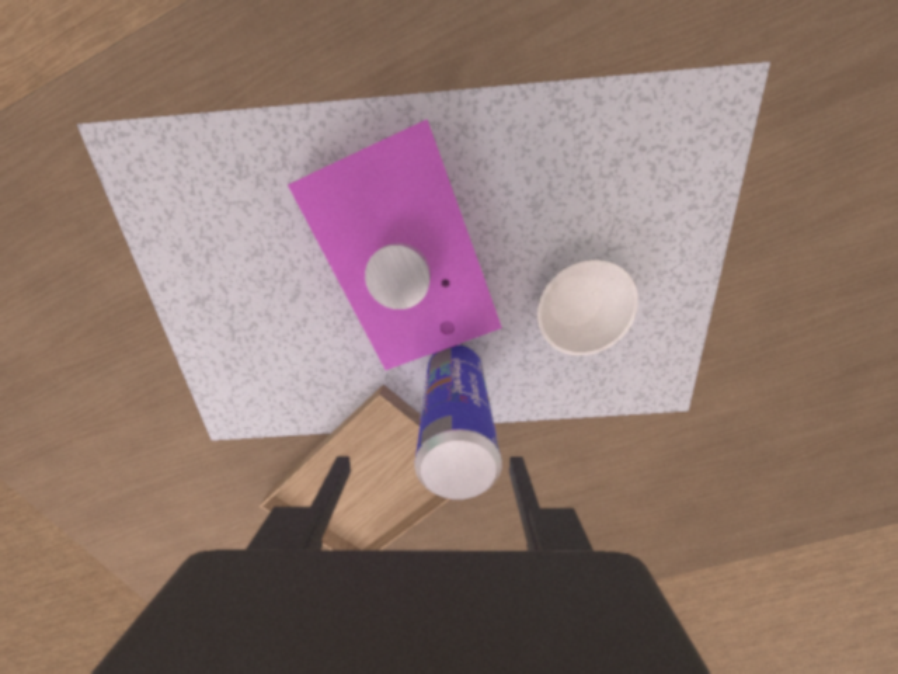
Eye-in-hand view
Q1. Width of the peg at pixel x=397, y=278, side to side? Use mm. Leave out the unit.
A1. 47

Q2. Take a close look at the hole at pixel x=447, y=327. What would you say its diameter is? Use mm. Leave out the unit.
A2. 13

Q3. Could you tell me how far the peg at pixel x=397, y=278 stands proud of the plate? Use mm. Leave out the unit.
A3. 17

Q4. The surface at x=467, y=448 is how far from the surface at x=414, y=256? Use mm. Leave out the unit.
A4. 135

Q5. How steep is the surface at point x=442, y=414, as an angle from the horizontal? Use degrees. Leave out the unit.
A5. 90

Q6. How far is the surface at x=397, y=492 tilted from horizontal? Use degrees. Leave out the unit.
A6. 0

